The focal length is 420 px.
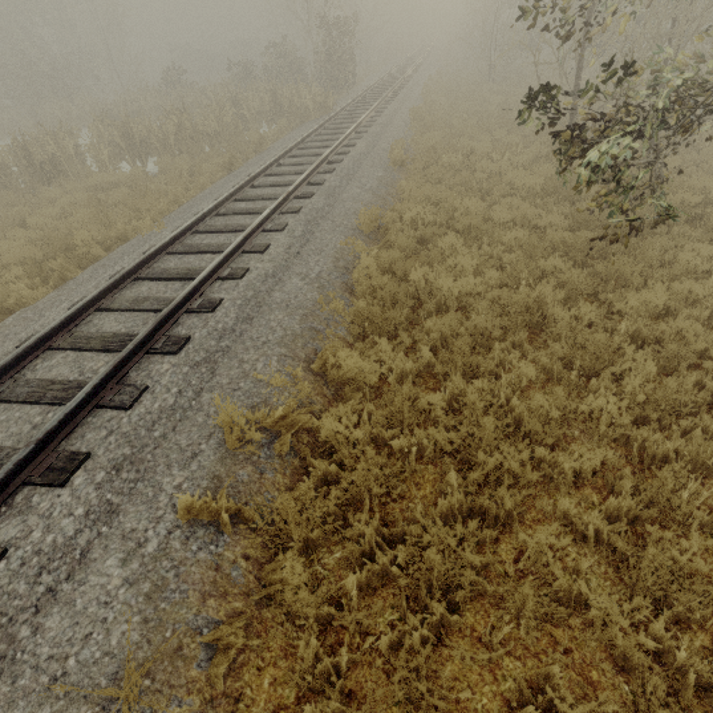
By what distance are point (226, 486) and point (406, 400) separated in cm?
209

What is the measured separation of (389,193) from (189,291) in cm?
655

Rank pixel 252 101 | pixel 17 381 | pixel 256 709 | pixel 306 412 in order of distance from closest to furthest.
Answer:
pixel 256 709 < pixel 306 412 < pixel 17 381 < pixel 252 101

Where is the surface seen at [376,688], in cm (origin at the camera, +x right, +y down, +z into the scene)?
(15, 248, 301)

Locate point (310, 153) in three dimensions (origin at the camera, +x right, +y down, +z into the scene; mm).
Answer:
(-1431, -6420, 14095)

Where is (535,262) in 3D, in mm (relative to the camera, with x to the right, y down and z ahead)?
(3207, -1659, 7523)

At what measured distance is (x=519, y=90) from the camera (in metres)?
20.9

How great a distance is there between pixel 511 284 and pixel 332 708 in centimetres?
610

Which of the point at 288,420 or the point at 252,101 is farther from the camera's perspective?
the point at 252,101

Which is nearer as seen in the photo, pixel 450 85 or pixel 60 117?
pixel 450 85

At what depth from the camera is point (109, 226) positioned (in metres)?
11.5

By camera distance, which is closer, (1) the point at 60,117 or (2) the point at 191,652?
(2) the point at 191,652

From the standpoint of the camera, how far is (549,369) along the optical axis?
546 centimetres

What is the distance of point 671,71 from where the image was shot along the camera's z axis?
18.5 ft

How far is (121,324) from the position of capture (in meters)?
6.53

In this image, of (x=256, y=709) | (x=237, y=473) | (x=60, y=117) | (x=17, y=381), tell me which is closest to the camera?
(x=256, y=709)

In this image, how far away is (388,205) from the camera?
35.0 ft

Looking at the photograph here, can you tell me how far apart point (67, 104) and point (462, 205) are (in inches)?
1147

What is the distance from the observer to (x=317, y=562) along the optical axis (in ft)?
12.7

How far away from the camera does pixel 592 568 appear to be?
137 inches

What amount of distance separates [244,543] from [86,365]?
3.64m

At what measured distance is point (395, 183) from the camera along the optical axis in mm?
11873

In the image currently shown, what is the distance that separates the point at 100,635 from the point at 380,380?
3924 millimetres
